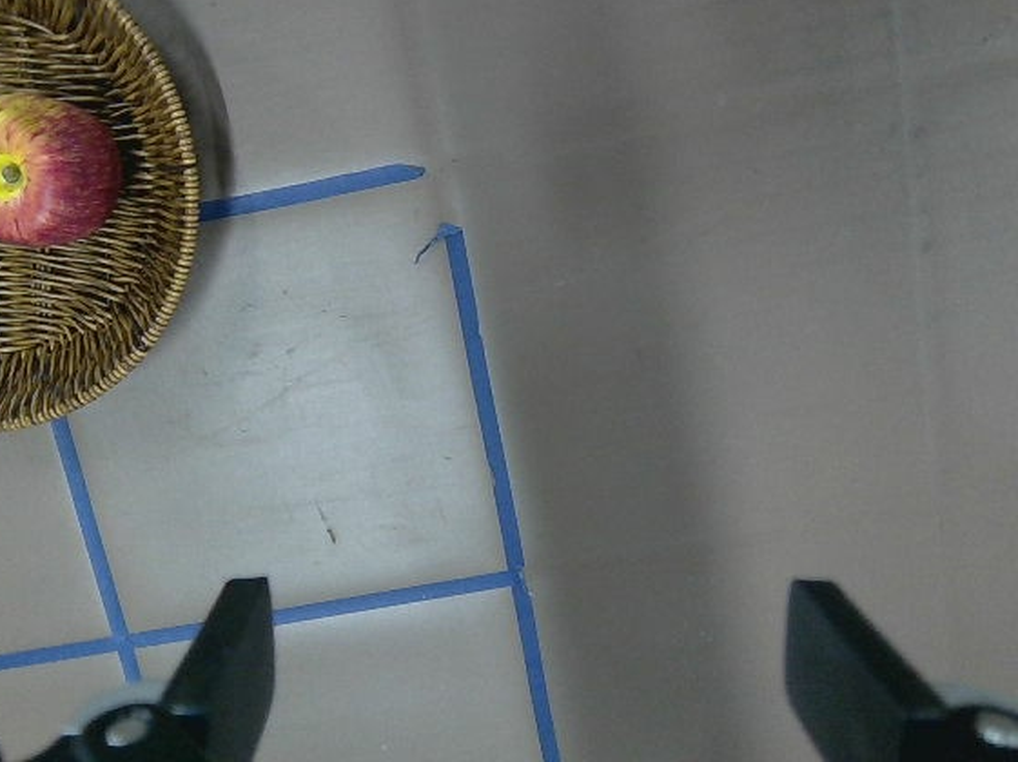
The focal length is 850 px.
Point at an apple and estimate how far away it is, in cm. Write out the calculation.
Location: (35, 158)
Edge pixels: (38, 95), (38, 245)
Size in the image = 245 - 95 = 150 px
Actual size: about 6.9 cm
Distance = focal length * actual size / size in the image = 850 * 6.9 / 150 = 39.1 cm
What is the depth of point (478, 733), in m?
0.511
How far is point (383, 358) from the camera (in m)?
0.462
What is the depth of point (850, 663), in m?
0.116
